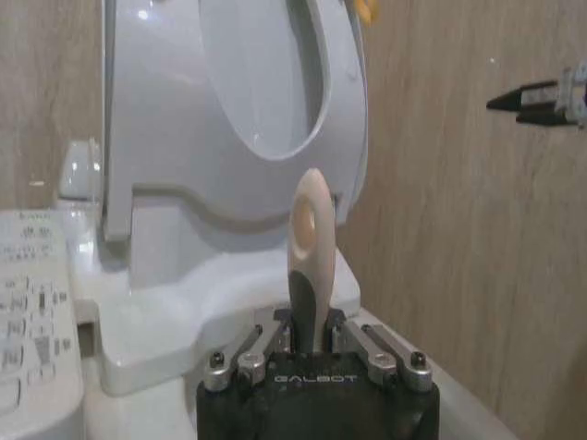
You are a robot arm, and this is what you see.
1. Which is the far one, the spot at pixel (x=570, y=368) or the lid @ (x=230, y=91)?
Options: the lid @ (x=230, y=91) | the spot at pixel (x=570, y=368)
the spot at pixel (x=570, y=368)
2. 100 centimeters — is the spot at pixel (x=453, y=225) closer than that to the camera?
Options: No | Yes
Yes
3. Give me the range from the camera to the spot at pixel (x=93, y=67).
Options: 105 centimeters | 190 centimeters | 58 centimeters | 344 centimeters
58 centimeters
